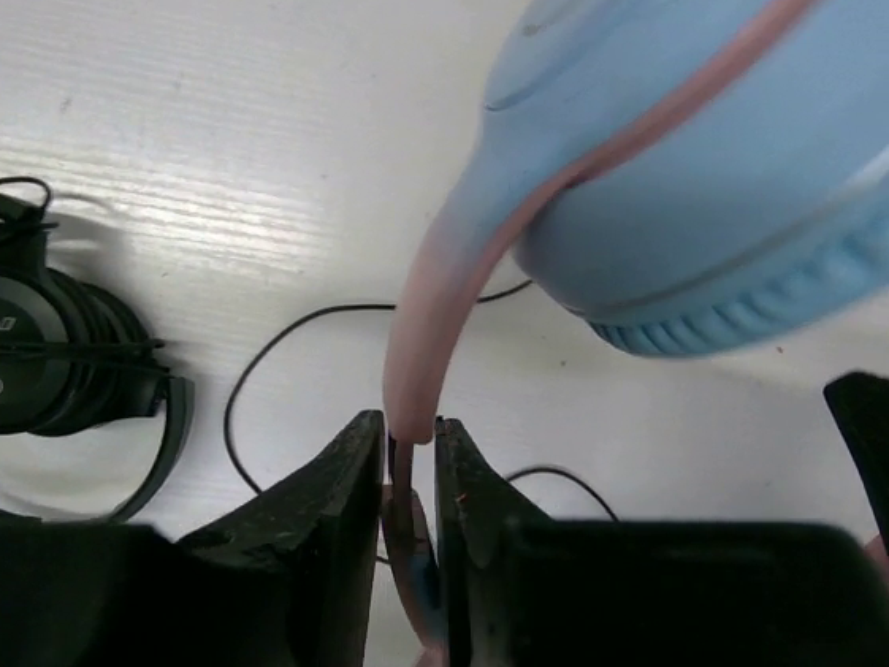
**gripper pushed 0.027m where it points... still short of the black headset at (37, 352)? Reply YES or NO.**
YES.

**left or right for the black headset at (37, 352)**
Left.

